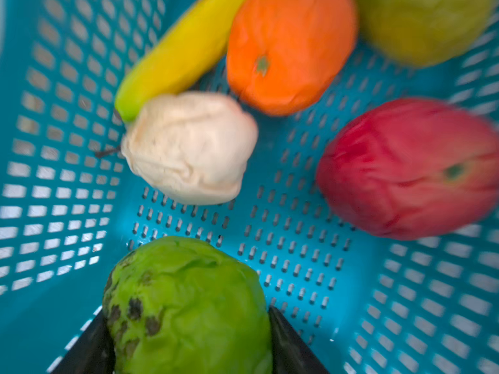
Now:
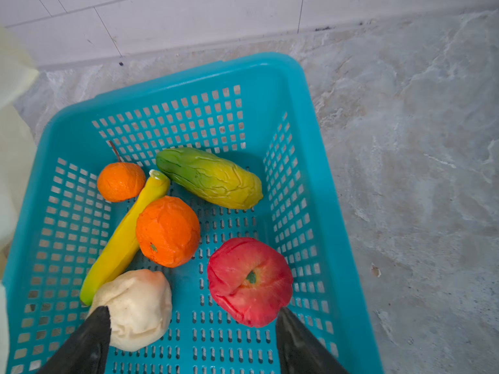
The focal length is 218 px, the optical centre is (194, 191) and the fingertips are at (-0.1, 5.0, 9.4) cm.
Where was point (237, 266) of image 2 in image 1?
[440, 143]
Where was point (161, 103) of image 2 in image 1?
out of view
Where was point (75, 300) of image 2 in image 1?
[103, 107]
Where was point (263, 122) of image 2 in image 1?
out of view
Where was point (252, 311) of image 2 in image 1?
[426, 217]
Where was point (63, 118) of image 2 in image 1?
out of view
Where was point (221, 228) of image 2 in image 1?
[355, 88]
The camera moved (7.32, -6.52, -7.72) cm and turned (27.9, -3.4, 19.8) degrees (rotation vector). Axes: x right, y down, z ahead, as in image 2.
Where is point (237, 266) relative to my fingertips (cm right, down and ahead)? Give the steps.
Same point in image 1: (440, 143)
Lens distortion: small
Without the rotation = (440, 143) rotated by (-27.9, 3.4, -19.8) degrees = (437, 166)
Shift in x = 437 - 237 = 200 px
Pixels from centre = 437 - 194 = 243 px
Depth = (focal length · move right - pixels from centre · move ahead) / shift = (218 · 7.32 - 243 · (-7.72)) / 200 = (1595.76 - (-1875.96)) / 200 = 3471.72 / 200 = 17.4 cm
Right of the camera ≈ 3.4 cm
Down from the camera ≈ 5.6 cm
From the fingertips = (right, down, depth) - fingertips = (3.4, 5.6, 17.4) - (-0.1, 5.0, 9.4) = (3.5, 0.6, 8.0) cm
Between the fingers? no
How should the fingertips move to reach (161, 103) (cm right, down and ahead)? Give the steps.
Same point in image 1: out of view, so can't triangulate
Depth ≈ 22.4 cm
Right of the camera ≈ -3.4 cm
Down from the camera ≈ -8.6 cm
From the fingertips = (right, down, depth) - fingertips = (-3.4, -8.6, 22.4) - (-0.1, 5.0, 9.4) = (-3.3, -13.6, 13.0) cm
Between the fingers? no
